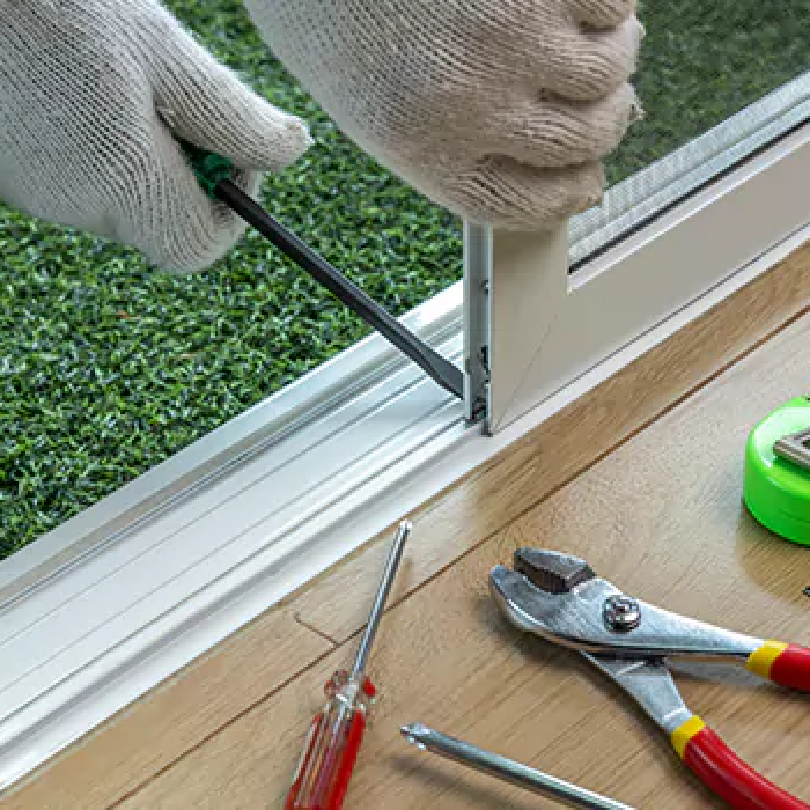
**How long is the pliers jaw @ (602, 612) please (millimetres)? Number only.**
83

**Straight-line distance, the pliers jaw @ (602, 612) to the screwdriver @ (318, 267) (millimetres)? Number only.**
148

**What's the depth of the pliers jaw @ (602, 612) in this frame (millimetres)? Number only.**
799

